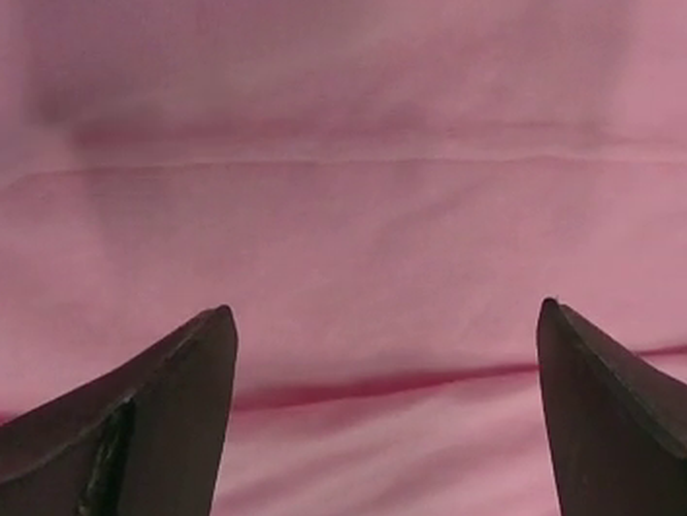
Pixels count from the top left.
> How far away along the pointing direction is the pink cloth at pixel (x=373, y=88) from the gripper fingertips in cm?
Around 5.0 centimetres
> Estimate the left/right move needed to align the gripper with the pink cloth at pixel (x=373, y=88). Answer in cm.
Left: 0.2 centimetres
